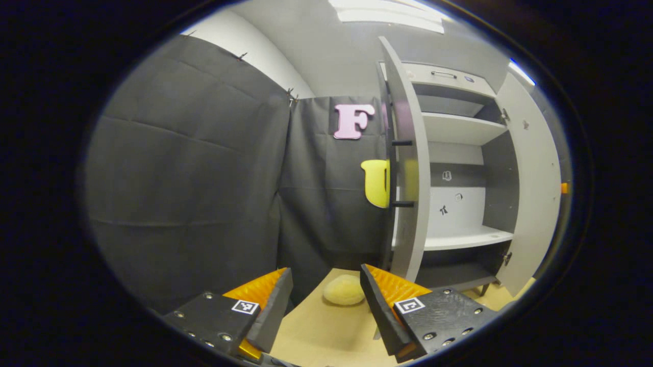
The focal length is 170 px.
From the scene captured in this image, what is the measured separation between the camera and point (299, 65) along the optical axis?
1830 millimetres

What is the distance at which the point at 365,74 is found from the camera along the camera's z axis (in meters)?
2.001

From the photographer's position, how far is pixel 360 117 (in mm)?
1058

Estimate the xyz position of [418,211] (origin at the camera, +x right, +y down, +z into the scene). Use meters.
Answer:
(0.116, 0.036, 0.178)

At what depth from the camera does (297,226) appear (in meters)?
1.003

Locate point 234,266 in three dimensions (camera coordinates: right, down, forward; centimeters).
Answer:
(-46.7, 46.9, 65.1)

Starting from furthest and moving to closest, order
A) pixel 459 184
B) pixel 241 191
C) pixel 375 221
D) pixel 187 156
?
pixel 375 221
pixel 241 191
pixel 459 184
pixel 187 156

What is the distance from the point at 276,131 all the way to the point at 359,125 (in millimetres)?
582

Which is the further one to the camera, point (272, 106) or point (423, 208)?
point (272, 106)

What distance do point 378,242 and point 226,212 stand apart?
2.795 feet

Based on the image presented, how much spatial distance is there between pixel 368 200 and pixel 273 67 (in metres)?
1.975

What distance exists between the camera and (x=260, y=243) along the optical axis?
2.747ft

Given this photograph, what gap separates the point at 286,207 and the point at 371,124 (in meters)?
0.865

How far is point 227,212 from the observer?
671 millimetres

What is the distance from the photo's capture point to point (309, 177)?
1.022m

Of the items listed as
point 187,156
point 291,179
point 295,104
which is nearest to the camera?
point 187,156

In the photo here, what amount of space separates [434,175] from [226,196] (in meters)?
0.991

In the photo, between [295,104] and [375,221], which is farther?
[295,104]

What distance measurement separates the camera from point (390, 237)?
1.357 feet

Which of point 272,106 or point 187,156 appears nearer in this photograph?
point 187,156

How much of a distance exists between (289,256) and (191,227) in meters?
0.680

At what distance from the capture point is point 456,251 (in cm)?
53.9

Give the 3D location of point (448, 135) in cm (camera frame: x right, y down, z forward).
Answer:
(54.4, -25.4, 54.1)
